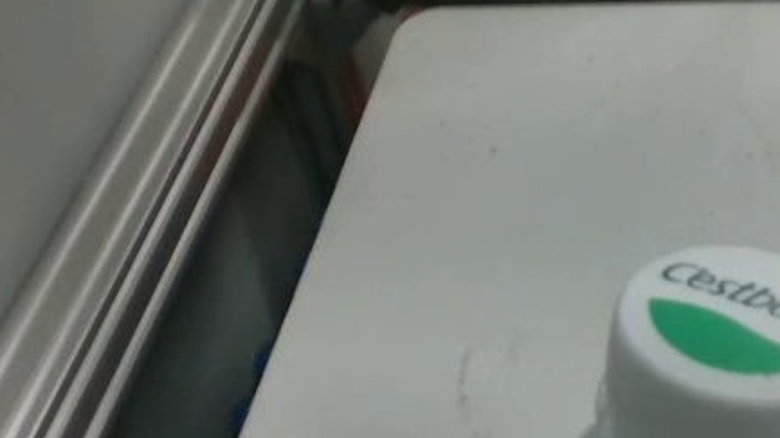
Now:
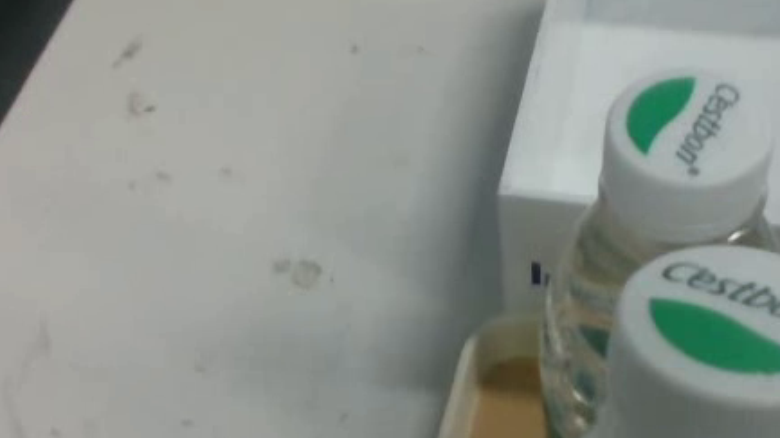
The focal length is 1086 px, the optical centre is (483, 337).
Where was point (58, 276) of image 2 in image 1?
out of view
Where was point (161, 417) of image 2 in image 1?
out of view
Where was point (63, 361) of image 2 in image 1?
out of view
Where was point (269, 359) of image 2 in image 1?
out of view
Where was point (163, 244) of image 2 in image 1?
out of view
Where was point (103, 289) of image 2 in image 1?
out of view
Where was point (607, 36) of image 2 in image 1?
out of view
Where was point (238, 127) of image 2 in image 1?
out of view
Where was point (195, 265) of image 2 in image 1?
out of view
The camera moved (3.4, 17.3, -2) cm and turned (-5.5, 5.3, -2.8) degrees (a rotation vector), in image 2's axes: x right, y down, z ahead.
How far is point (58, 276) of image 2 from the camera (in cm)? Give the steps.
Match in image 1: out of view, so can't triangulate
Estimated depth ≈ 42.7 cm
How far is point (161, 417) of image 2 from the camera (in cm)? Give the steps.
Match in image 1: out of view, so can't triangulate
Estimated depth ≈ 39.0 cm
